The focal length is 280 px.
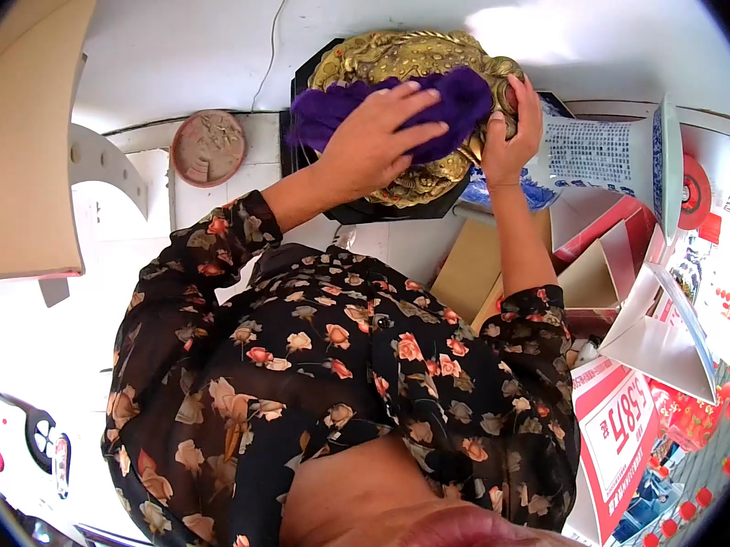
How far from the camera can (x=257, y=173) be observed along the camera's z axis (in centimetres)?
121.1

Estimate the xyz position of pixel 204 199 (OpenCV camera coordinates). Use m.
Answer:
(-0.742, -0.338, 1.116)

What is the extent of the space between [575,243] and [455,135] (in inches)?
31.65

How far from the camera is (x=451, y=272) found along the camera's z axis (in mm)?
1571

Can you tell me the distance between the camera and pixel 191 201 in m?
1.076

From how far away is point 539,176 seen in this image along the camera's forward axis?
1.804 feet

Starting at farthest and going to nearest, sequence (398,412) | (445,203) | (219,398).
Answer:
(445,203) → (398,412) → (219,398)

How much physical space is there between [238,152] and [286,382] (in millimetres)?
1175

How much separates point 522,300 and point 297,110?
0.385 meters

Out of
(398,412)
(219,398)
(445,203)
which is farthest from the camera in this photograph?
(445,203)

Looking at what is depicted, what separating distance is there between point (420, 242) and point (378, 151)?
1.285 m

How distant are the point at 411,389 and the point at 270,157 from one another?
1.275 metres

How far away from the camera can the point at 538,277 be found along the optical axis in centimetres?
31.7

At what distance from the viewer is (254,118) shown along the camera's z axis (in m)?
1.075

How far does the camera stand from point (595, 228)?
744mm

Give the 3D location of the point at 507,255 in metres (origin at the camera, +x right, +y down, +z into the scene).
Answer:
(0.186, -0.022, 0.335)

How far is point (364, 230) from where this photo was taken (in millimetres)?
1452

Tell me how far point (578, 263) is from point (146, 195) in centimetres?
174.8

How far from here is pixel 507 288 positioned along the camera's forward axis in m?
0.353

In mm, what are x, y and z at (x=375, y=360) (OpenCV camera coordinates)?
(8, 72, 225)

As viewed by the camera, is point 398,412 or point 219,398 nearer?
point 219,398
